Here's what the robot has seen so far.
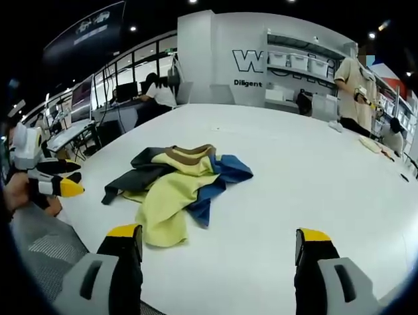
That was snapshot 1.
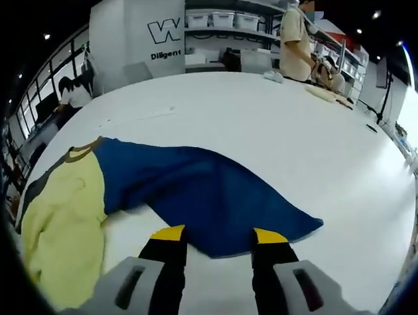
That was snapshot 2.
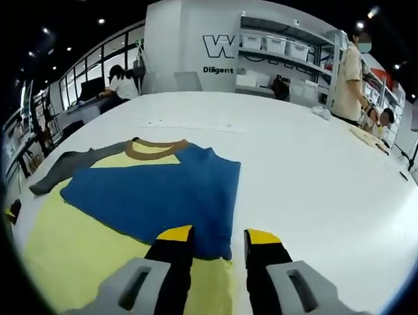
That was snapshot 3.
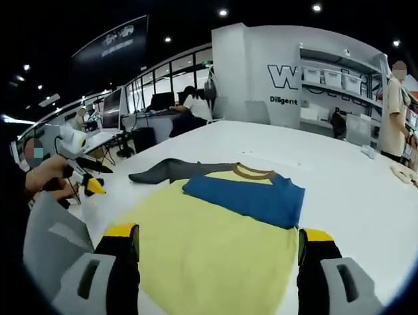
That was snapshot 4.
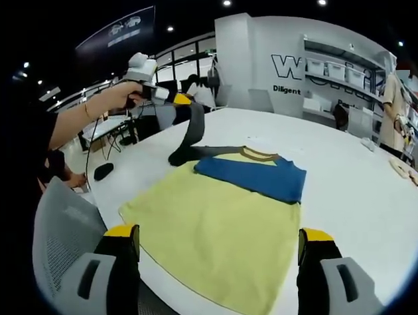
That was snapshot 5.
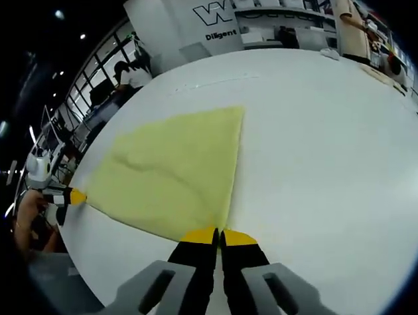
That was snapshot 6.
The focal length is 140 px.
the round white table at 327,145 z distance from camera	0.4 feet
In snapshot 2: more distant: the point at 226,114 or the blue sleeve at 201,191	the point at 226,114
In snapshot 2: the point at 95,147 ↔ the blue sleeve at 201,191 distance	0.8 feet
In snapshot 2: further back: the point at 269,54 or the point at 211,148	the point at 269,54
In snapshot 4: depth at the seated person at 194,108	6.6 feet
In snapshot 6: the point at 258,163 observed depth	0.5 feet
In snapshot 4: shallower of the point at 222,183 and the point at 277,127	the point at 222,183
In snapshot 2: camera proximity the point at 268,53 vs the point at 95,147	the point at 95,147
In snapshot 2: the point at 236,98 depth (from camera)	1.3 feet
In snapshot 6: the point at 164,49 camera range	5.6 feet
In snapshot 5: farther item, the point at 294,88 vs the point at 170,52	the point at 170,52
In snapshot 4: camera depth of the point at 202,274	0.5 feet
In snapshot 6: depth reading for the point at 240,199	0.4 feet
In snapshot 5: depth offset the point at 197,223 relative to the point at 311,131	-1.3 feet
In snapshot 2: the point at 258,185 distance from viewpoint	0.5 feet
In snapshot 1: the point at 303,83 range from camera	6.3 feet
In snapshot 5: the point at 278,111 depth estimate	7.6 feet
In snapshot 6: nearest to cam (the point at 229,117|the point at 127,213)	the point at 127,213
